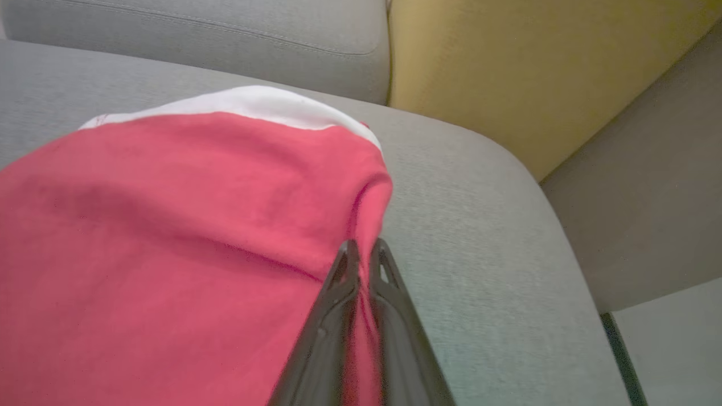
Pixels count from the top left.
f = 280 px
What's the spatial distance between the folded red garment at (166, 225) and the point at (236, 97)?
Around 10.3 centimeters, point to point.
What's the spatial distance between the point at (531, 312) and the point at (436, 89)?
Around 31.2 centimeters, point to point.
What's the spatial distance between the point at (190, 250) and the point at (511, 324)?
Around 20.2 centimeters, point to point.
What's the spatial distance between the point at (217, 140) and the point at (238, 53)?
Around 27.8 centimeters, point to point.
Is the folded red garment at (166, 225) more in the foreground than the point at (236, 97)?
Yes
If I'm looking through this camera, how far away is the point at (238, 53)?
Estimated at 39.3 centimeters.
